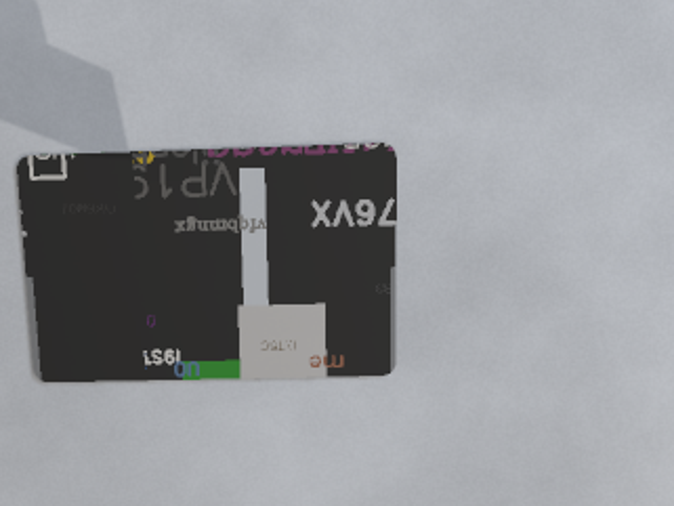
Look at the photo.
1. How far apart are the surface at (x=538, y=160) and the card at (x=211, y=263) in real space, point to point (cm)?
About 7.7cm apart.
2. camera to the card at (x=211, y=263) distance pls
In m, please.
0.226m, roughly.
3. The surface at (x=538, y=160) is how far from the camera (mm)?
Roughly 227mm.
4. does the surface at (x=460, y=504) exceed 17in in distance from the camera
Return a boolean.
False
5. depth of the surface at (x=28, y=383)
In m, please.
Roughly 0.229m from the viewpoint.
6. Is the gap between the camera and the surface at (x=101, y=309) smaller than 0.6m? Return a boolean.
True
